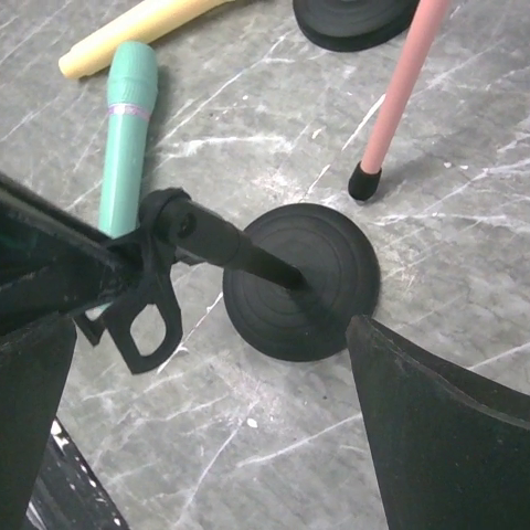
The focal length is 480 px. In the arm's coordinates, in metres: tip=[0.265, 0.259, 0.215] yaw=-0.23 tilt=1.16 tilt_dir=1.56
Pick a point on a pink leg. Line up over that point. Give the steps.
Pink leg: at (384, 126)
Where the gripper would land: (352, 355)
Error right in the picture ≈ 0.041 m
Error up in the picture ≈ 0.134 m
Picture right, in the arm's axes = (cos(yaw), sin(yaw)) = (cos(-0.23), sin(-0.23)) = (0.974, -0.228)
Picture up, in the arm's axes = (-sin(yaw), cos(yaw)) = (0.228, 0.974)
Move = error right × picture right + error up × picture up = 0.041 × (0.974, -0.228) + 0.134 × (0.228, 0.974) = (0.070, 0.121) m
Target = tip + move = (0.265, 0.259) + (0.070, 0.121) = (0.335, 0.380) m
Length of the move = √(0.070² + 0.121²) = 0.140 m
Already lined up (within 0.02 m)? 0.140 ≥ 0.02, so no
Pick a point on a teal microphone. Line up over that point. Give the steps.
Teal microphone: at (130, 82)
Where the gripper would land: (352, 355)
Error right in the picture ≈ -0.165 m
Error up in the picture ≈ 0.232 m
Picture right, in the arm's axes = (cos(yaw), sin(yaw)) = (cos(-0.23), sin(-0.23)) = (0.974, -0.228)
Picture up, in the arm's axes = (-sin(yaw), cos(yaw)) = (0.228, 0.974)
Move = error right × picture right + error up × picture up = -0.165 × (0.974, -0.228) + 0.232 × (0.228, 0.974) = (-0.108, 0.264) m
Target = tip + move = (0.265, 0.259) + (-0.108, 0.264) = (0.157, 0.523) m
Length of the move = √((-0.108)² + 0.264²) = 0.285 m
Already lined up (within 0.02 m)? 0.285 ≥ 0.02, so no
